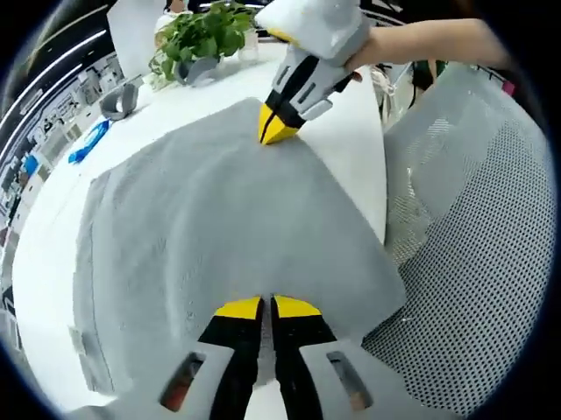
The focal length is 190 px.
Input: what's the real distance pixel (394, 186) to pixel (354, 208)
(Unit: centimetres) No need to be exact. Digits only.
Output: 8
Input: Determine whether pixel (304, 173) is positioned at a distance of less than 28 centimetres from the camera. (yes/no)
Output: yes
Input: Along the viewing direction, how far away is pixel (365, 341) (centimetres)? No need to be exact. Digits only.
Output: 11
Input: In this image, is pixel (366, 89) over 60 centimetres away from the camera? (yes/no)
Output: no
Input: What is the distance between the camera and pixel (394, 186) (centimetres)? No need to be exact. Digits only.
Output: 19
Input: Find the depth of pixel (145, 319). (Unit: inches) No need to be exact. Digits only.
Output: 4
